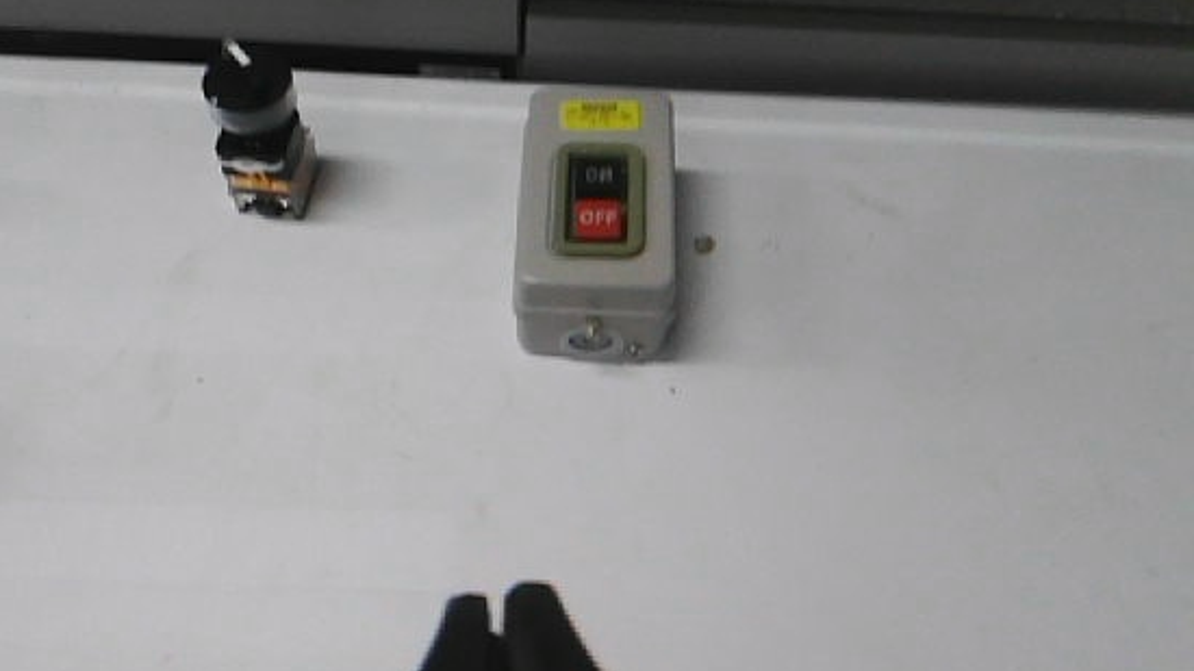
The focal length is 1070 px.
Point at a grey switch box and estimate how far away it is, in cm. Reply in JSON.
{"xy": [598, 252], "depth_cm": 37.7}
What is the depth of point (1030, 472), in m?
0.387
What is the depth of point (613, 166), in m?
0.398
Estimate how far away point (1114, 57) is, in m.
0.462
